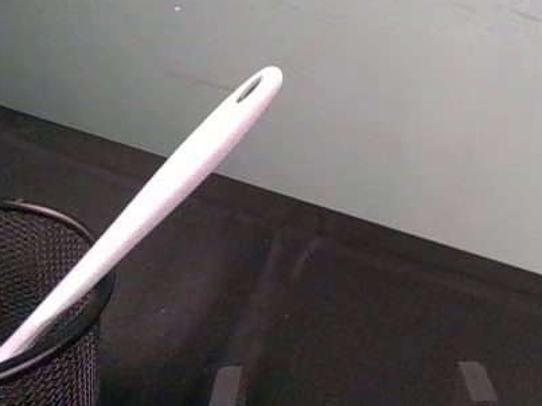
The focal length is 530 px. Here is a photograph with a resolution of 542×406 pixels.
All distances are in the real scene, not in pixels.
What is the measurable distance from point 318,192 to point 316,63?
0.633ft

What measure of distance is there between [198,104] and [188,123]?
1.40 inches

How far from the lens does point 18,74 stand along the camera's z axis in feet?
2.78

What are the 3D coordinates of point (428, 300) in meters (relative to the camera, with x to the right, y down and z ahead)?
(0.105, 0.065, 0.349)

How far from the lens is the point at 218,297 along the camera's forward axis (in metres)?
0.33

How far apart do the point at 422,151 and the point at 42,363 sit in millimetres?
612

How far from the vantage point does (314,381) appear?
0.29 metres

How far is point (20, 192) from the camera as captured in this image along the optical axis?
14.94 inches

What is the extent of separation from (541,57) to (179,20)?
1.519 ft

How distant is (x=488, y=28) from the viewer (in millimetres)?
596

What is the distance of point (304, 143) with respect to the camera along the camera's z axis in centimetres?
74.7

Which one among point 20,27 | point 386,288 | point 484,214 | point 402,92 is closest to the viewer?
point 386,288

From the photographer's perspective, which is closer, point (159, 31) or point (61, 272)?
point (61, 272)

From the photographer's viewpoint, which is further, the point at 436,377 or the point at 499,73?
the point at 499,73

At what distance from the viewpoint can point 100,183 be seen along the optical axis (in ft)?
1.29

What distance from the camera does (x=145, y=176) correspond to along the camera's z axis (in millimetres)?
404

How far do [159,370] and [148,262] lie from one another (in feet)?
0.26

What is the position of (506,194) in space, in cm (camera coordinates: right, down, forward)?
(31.7, -1.2, 69.0)

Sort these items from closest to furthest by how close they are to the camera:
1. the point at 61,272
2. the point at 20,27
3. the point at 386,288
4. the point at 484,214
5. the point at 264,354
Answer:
the point at 61,272 < the point at 264,354 < the point at 386,288 < the point at 484,214 < the point at 20,27

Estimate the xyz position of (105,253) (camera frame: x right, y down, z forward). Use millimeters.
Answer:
(-51, 16, 169)

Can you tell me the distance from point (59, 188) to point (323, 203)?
456 millimetres

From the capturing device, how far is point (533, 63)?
0.60m

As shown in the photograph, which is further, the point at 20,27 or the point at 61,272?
the point at 20,27
